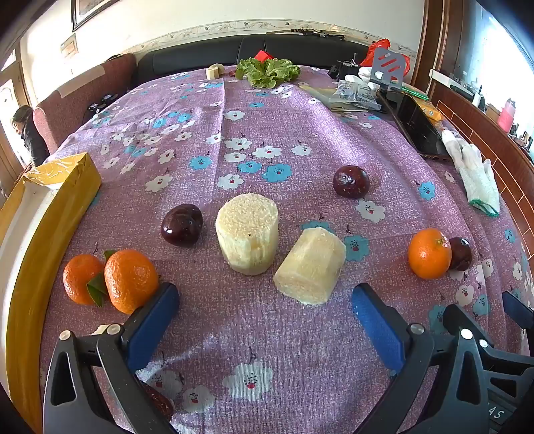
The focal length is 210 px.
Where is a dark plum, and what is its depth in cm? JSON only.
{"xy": [182, 224], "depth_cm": 11.8}
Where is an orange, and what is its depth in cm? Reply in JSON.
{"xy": [430, 254], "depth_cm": 9.7}
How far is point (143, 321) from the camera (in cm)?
7.0
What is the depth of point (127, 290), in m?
0.080
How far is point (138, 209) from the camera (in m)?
0.147
